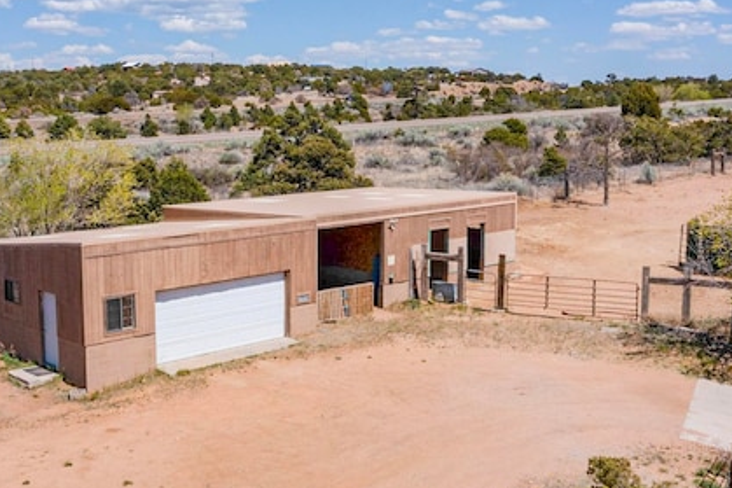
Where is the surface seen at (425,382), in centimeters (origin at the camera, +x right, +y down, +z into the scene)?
(124, 290, 1875)

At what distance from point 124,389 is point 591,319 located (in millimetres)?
12435

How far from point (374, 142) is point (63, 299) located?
43233 mm

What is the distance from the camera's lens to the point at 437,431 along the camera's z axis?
15950 millimetres

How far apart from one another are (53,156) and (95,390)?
14431 mm

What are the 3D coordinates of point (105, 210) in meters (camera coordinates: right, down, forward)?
(-8.81, -1.14, 29.58)

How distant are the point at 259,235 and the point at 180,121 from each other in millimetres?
50172

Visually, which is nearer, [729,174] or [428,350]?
[428,350]

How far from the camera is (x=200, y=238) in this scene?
19.5 meters

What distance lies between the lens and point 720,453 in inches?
587

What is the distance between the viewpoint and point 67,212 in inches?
1141

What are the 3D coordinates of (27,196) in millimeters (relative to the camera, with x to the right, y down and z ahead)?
(-11162, -1572, 28595)

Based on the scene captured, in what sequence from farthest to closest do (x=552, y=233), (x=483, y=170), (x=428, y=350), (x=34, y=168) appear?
(x=483, y=170)
(x=552, y=233)
(x=34, y=168)
(x=428, y=350)

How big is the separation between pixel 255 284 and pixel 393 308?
5.11 m

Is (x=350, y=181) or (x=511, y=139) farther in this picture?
(x=511, y=139)

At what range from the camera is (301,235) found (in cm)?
2199

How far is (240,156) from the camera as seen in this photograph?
50537 millimetres

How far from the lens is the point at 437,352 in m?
21.0

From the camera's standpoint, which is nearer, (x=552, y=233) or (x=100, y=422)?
(x=100, y=422)

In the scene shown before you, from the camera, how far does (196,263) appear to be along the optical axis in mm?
19544

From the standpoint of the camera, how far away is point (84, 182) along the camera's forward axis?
30.0m

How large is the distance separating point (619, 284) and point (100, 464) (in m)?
17.5

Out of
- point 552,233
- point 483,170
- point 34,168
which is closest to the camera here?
point 34,168
